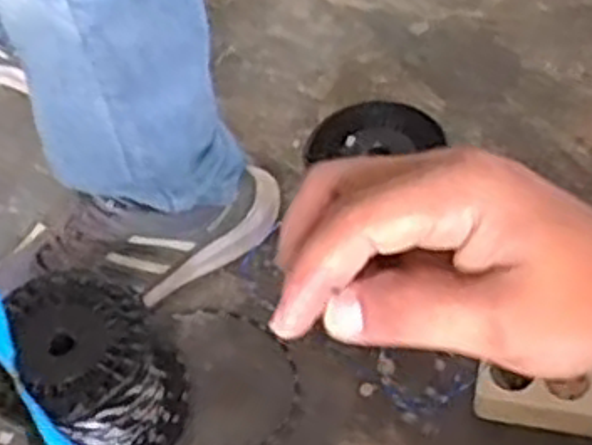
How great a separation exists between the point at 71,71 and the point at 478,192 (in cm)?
41.5

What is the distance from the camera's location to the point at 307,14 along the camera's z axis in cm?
113.4

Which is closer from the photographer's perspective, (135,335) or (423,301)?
(423,301)

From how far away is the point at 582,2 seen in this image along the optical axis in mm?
1085

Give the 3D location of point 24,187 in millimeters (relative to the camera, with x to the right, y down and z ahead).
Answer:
(-256, -33, 997)

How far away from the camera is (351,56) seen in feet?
3.511

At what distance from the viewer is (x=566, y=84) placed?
100.8cm

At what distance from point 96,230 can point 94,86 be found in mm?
216

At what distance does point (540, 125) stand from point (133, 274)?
0.430 metres

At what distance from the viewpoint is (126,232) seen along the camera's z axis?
33.31 inches

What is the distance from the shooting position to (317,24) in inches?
44.27

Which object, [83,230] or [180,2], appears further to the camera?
[83,230]

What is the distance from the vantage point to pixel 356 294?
30.9 centimetres

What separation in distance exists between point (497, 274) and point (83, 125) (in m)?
0.457

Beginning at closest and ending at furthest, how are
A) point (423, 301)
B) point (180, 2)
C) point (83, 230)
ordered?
point (423, 301)
point (180, 2)
point (83, 230)

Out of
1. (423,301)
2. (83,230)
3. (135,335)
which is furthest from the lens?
(83,230)

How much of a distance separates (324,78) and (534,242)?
78.1 cm

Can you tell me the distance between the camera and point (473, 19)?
108.1cm

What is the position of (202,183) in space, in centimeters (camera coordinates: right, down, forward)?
(-7.4, -3.1, 82.0)

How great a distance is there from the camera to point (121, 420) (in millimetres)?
769

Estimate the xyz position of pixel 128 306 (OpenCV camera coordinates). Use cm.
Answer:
(-12.4, 6.4, 76.9)

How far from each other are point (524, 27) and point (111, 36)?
56.7 cm
